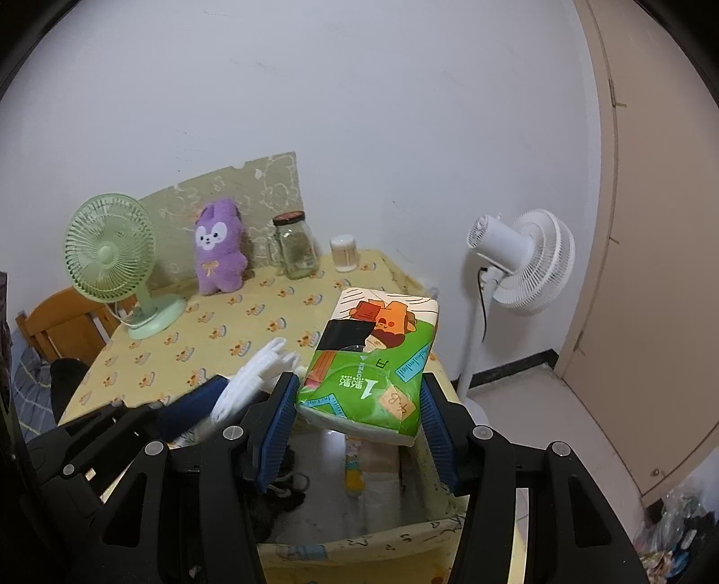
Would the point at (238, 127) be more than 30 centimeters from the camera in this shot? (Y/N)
Y
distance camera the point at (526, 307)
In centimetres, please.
56.2
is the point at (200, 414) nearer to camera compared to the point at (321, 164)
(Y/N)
Y
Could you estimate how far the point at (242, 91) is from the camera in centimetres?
45.1
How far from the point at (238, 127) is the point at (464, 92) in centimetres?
57.1
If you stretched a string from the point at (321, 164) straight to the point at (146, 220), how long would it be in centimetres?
40.6
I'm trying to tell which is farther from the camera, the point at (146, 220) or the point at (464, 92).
point at (464, 92)
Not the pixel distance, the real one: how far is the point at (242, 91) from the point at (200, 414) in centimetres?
67.4
